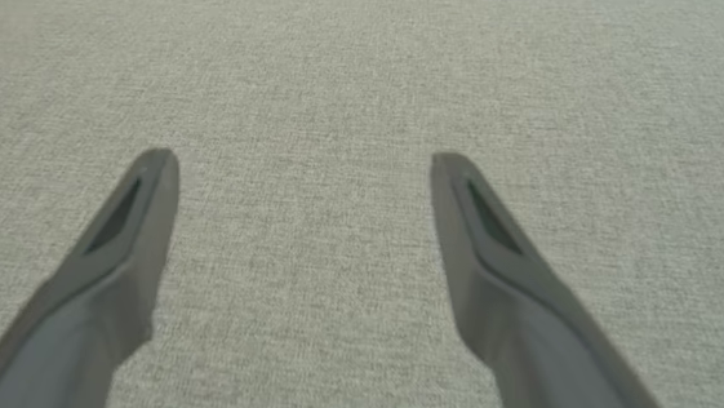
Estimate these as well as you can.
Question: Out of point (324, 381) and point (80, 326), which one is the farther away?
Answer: Point (324, 381)

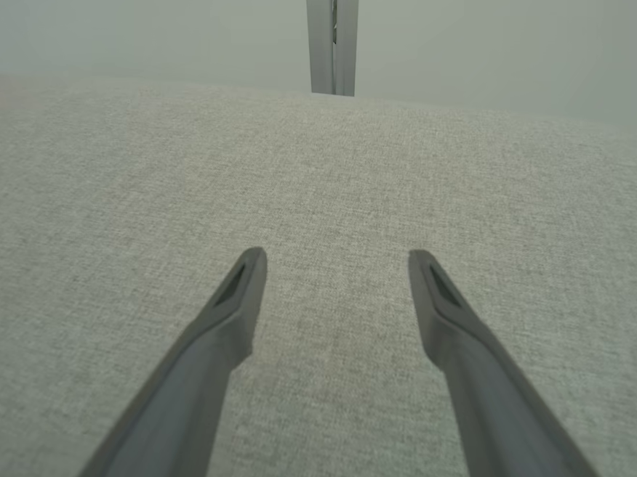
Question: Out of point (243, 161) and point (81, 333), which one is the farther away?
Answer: Point (243, 161)

